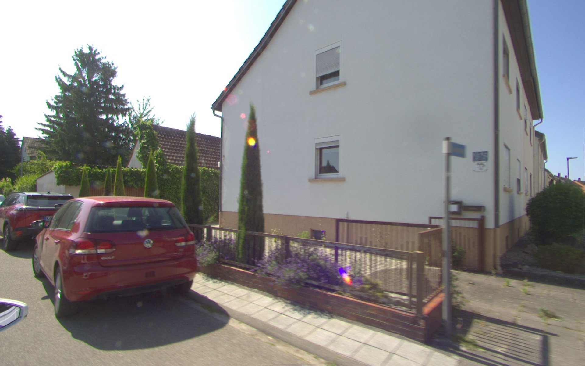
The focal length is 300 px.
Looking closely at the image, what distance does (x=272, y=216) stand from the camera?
10.6 metres

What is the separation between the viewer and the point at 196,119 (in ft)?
21.8

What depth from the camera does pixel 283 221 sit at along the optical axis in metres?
10.2

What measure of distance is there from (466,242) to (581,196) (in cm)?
402

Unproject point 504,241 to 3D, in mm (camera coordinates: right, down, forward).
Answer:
(5200, 1238, 7363)

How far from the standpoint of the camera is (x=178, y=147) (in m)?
17.8

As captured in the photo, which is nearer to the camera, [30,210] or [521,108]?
[30,210]

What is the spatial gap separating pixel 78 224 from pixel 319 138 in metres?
6.81

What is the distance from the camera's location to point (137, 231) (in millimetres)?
3849

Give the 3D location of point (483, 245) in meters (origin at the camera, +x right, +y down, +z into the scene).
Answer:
(3.98, 1.13, 6.24)

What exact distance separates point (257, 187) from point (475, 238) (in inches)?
189

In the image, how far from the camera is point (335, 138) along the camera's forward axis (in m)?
8.88

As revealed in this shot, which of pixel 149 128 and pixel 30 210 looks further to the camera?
pixel 149 128

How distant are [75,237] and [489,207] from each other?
7256mm

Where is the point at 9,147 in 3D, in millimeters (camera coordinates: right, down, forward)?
(-37101, -5127, 39149)

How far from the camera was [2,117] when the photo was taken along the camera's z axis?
40481mm

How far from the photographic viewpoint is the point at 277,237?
32.4ft

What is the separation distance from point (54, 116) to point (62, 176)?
30541mm

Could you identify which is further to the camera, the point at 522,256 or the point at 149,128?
the point at 149,128

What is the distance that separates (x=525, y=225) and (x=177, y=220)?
14177mm

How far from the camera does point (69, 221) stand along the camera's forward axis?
4.15 meters

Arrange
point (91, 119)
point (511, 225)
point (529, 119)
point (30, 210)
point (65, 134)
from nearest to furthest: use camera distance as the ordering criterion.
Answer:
point (30, 210), point (511, 225), point (529, 119), point (65, 134), point (91, 119)

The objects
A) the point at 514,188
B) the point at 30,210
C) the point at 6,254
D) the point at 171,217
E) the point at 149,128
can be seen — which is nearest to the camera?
the point at 171,217
